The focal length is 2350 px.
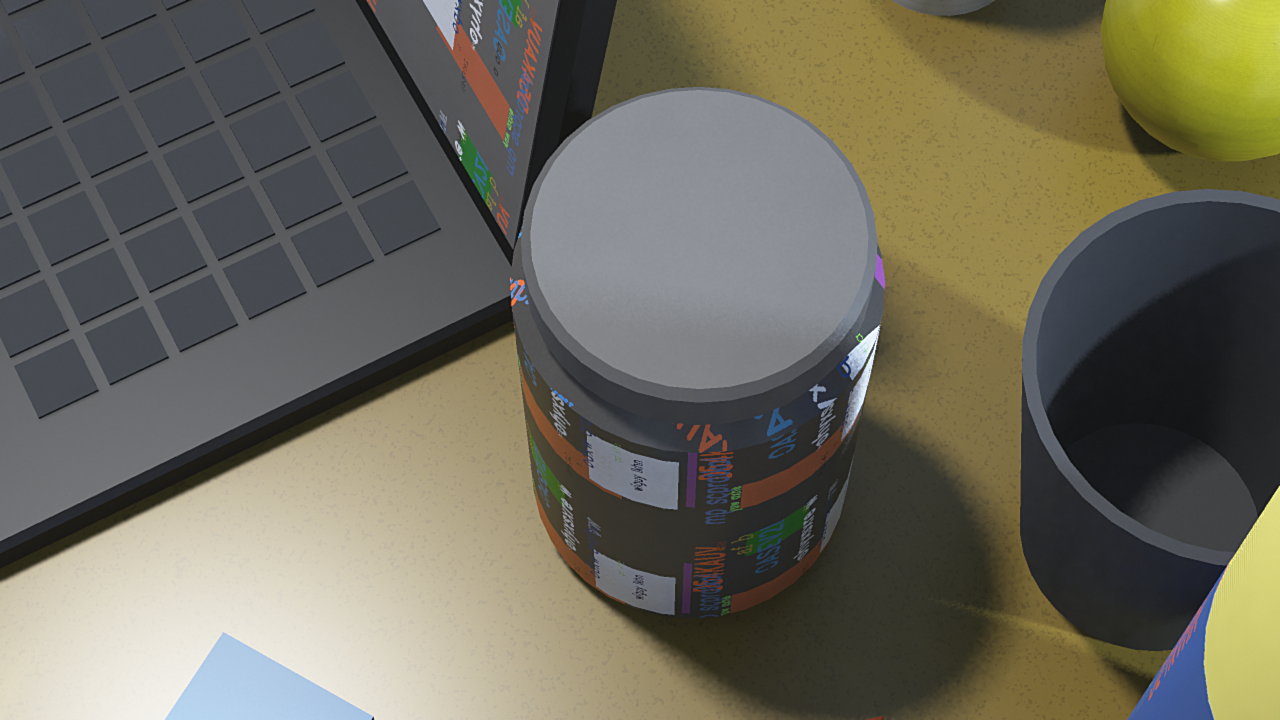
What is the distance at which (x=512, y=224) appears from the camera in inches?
23.00

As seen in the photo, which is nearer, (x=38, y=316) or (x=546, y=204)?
(x=546, y=204)

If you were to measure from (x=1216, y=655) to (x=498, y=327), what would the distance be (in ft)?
0.824

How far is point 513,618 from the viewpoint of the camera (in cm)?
57.1

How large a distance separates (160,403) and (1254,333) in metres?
0.265

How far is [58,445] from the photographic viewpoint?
578 mm

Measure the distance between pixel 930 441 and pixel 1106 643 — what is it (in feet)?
0.218

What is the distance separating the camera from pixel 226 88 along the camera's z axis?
24.41 inches

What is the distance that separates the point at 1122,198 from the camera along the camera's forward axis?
62.0 centimetres

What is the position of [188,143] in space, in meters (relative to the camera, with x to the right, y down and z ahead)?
(-0.118, -0.057, 0.613)

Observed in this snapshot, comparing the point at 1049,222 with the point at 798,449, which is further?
the point at 1049,222

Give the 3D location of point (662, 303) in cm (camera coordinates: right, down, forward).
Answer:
(0.4, -1.1, 46.4)

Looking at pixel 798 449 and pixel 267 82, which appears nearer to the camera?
pixel 798 449

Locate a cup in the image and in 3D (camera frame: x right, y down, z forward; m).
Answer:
(1151, 410), at (0.127, 0.013, 0.583)

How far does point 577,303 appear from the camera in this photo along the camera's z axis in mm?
464

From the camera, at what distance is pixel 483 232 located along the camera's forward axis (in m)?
0.603

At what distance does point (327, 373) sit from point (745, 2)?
0.160 meters

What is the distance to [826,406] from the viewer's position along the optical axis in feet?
1.561
